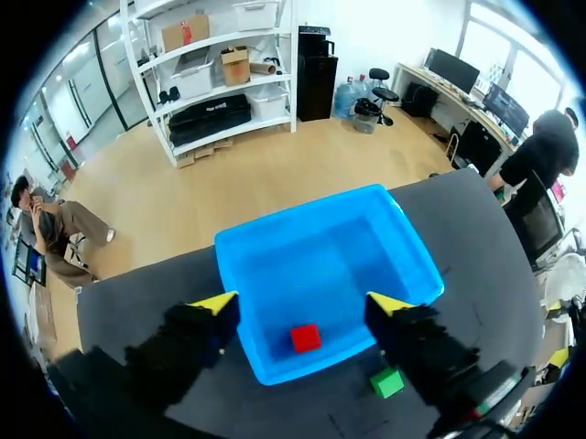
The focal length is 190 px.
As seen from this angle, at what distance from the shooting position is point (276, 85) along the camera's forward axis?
1.37m

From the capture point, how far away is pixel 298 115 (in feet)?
5.45

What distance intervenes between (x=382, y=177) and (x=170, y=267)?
4.673ft

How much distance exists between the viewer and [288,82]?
124.9 centimetres

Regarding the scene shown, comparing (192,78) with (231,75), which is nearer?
(192,78)

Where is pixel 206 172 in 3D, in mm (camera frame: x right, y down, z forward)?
(-728, -394, 1312)

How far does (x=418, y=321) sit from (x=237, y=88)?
1449 mm

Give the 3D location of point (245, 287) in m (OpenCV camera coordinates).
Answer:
(-0.071, 0.081, 0.228)

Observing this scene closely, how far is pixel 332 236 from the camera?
0.28 metres

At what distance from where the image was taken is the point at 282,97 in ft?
4.25

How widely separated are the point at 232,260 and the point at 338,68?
2.00m

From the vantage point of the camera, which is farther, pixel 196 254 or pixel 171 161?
pixel 171 161

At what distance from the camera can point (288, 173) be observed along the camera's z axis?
1316 mm

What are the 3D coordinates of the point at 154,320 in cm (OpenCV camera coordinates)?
(-22.2, 14.6, 20.0)

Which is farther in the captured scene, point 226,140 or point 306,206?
point 226,140

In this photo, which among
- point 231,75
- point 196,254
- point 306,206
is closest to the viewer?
point 306,206

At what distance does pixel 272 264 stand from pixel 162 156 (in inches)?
74.91

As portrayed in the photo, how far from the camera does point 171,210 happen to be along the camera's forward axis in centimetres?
113.7

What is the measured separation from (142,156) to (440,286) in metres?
2.42

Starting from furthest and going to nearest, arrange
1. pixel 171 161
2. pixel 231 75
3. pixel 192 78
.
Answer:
pixel 171 161
pixel 231 75
pixel 192 78

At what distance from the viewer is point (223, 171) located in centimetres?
131.5

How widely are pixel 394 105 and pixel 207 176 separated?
8.032 feet

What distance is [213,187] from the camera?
1.24 m
